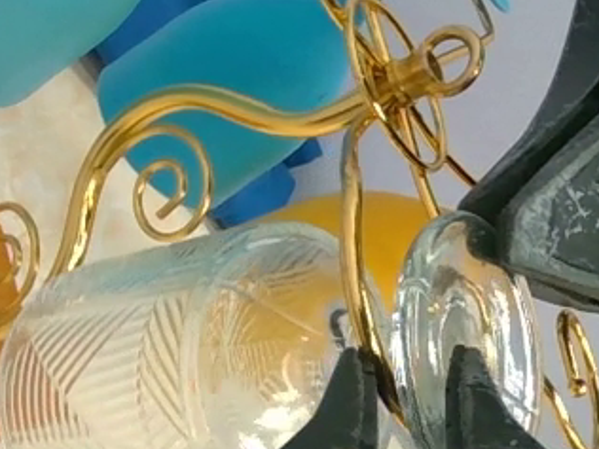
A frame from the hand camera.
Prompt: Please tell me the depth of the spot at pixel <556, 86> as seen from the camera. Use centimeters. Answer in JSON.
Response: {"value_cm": 21.8}

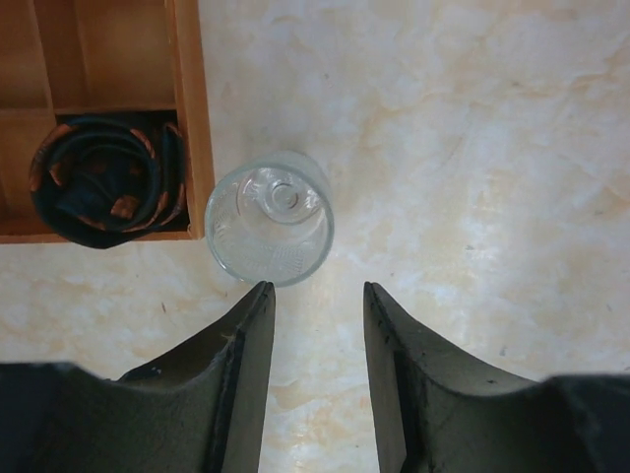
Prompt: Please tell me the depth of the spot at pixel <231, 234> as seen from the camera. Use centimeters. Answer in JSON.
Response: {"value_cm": 22.5}

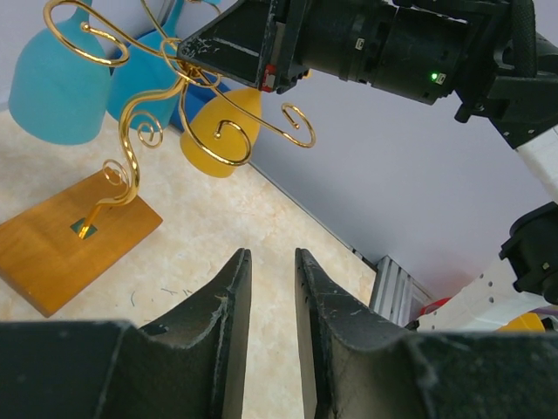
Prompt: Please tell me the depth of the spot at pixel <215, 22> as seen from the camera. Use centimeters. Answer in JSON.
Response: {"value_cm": 28.8}

